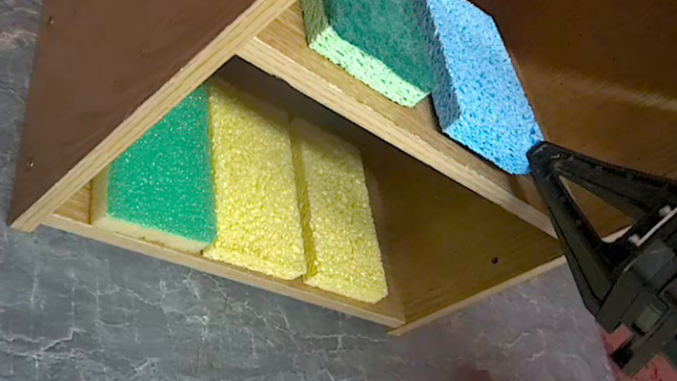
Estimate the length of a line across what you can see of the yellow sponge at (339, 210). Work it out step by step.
Actual span ≈ 12.3 cm
Edges: (332, 134), (347, 296)
Apparent span = sqrt((347 - 332)^2 + (296 - 134)^2) = 163 px
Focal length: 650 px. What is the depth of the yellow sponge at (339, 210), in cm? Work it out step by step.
Distance = focal length * actual span / apparent span = 650 * 12.3 / 163 = 49.0 cm
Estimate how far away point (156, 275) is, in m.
0.378
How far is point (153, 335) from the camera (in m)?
0.356
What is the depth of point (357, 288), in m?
0.450
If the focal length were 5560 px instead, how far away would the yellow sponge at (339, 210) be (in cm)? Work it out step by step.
Distance = focal length * actual span / apparent span = 5560 * 12.3 / 163 = 419.6 cm
